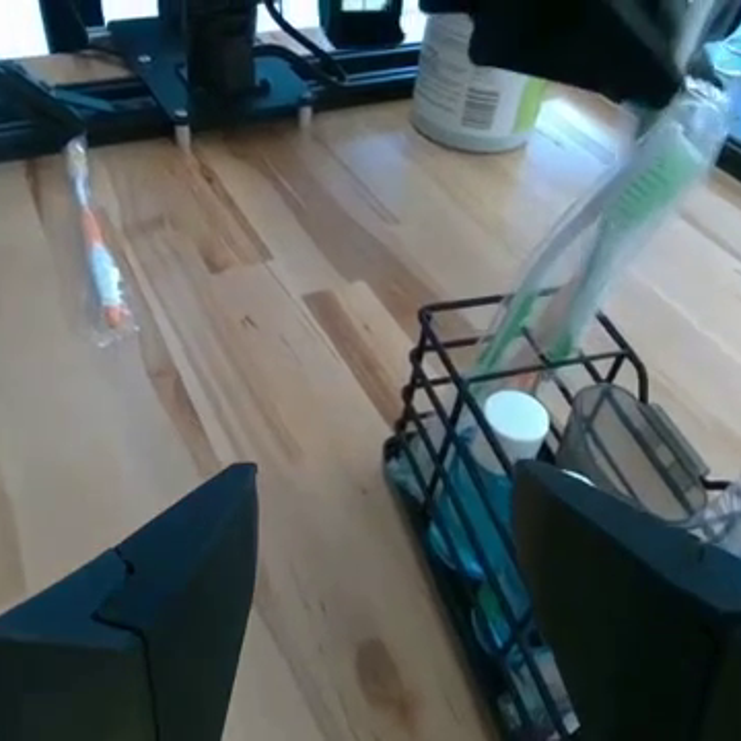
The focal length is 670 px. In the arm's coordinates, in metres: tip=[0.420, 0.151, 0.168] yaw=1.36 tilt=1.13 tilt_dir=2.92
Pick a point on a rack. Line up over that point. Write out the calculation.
Rack: pixel (435, 470)
Going straight down, the gripper lands: below the image
Offset right in the image ≈ 0.032 m
Offset up in the image ≈ 0.098 m
Image right, in the arm's axes = (cos(yaw), sin(yaw)) = (cos(1.36), sin(1.36)) = (0.209, 0.978)
Image up, in the arm's axes = (-sin(yaw), cos(yaw)) = (-0.978, 0.209)
Move = offset right * image right + offset up * image up = 0.032 * (0.209, 0.978) + 0.098 * (-0.978, 0.209) = (-0.089, 0.052) m
New position = tip + move = (0.420, 0.151) + (-0.089, 0.052) = (0.331, 0.203) m
Length of the move = sqrt((-0.089)^2 + 0.052^2) = 0.103 m
Lined up before the move (within 0.02 m)? 0.103 >= 0.02, so no
